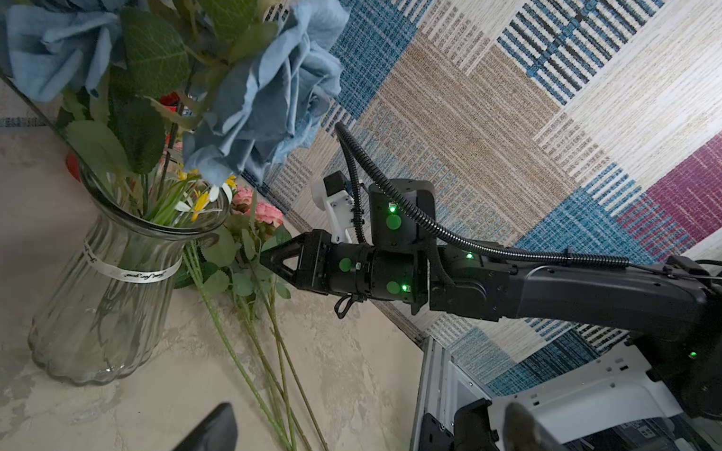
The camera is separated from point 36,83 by 6 inches.
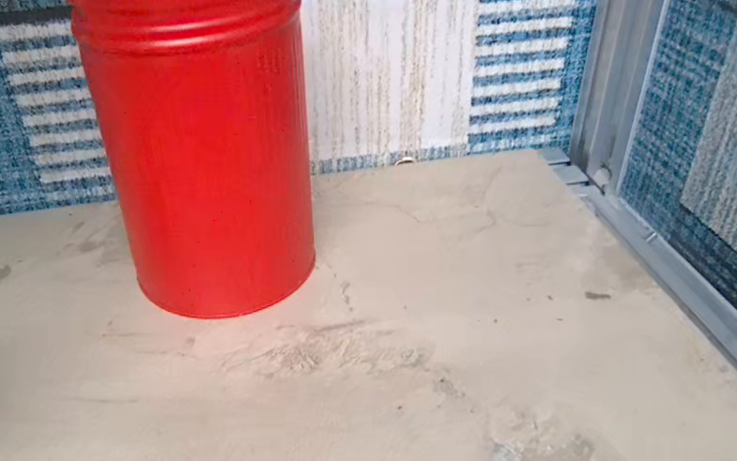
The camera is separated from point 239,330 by 13 inches.
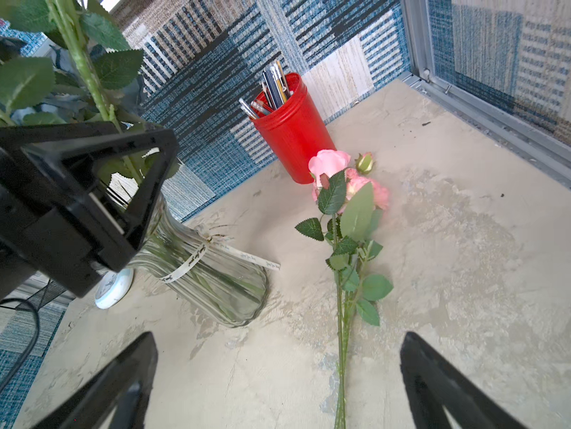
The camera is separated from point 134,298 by 23 inches.
